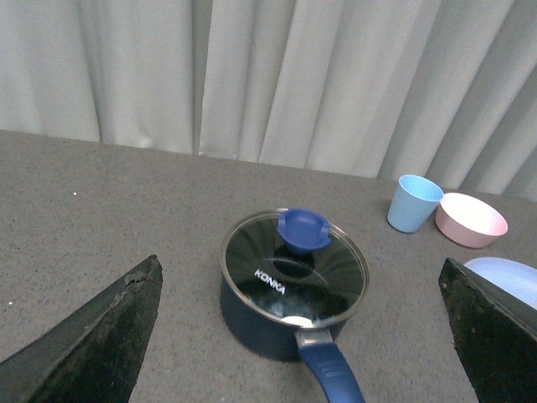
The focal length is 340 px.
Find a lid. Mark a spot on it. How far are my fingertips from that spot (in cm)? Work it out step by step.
Where the fingertips would meet: pixel (302, 268), depth ~ 10.2 cm
Lid: pixel (289, 295), depth ~ 32.4 cm
Ahead = object depth - fingertip depth = 32.4 - 10.2 = 22.2 cm
Right of the fingertips ~ 1.1 cm
Down from the fingertips ~ 6.7 cm
Distance = sqrt(ahead**2 + right**2 + down**2) = sqrt(22.2**2 + 1.1**2 + 6.7**2) = 23.2 cm
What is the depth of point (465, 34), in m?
0.57
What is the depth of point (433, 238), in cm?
60.0
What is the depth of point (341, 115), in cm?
64.7
